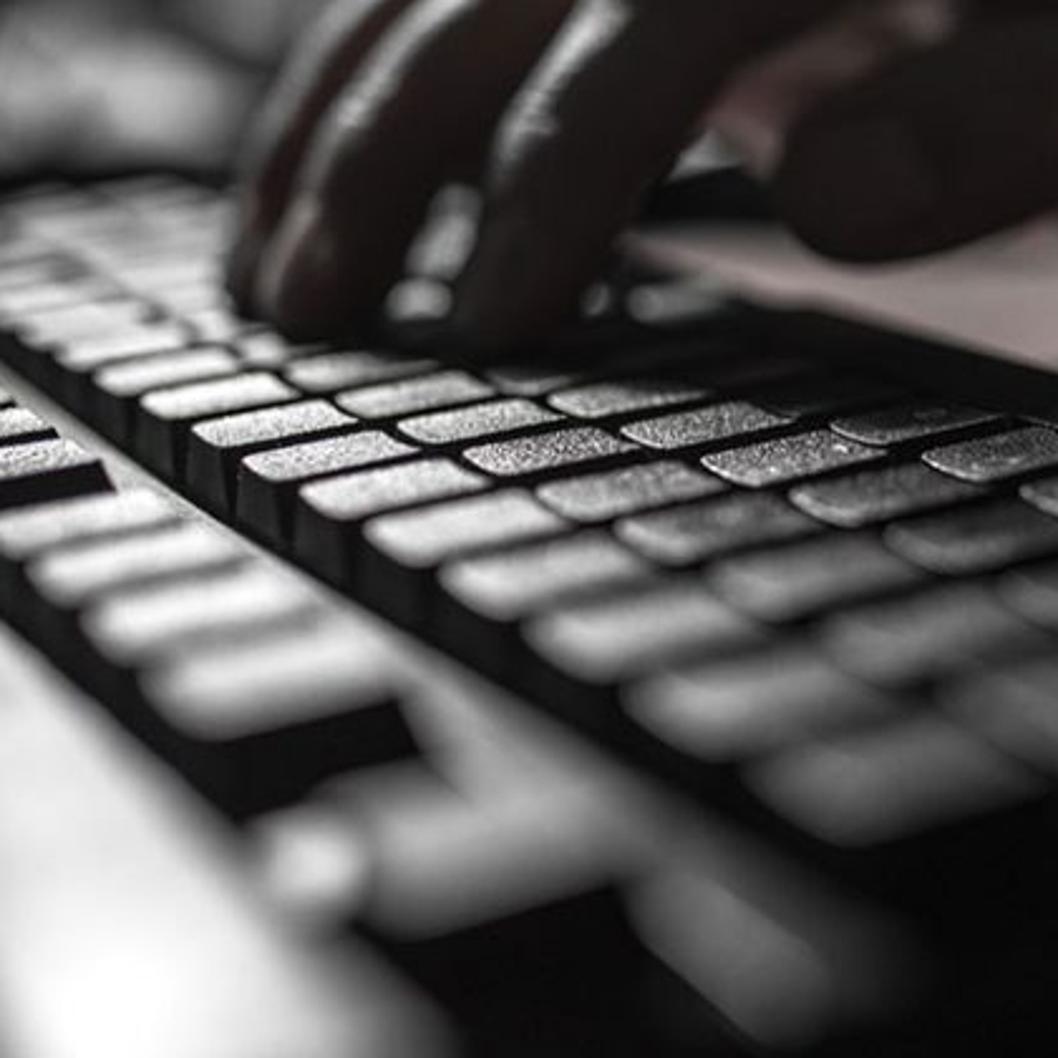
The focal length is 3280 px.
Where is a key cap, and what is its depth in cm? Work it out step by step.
Pixel: (487, 887)
Opposite edges: (288, 812), (638, 958)
Span in pixels = sqrt((638 - 288)^2 + (958 - 812)^2) = 379 px
True span: about 1.7 cm
Distance from the camera = focal length * true span / span in pixels = 3280 * 1.7 / 379 = 14.7 cm
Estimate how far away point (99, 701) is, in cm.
17.0
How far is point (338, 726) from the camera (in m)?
0.157
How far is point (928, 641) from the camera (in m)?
0.162
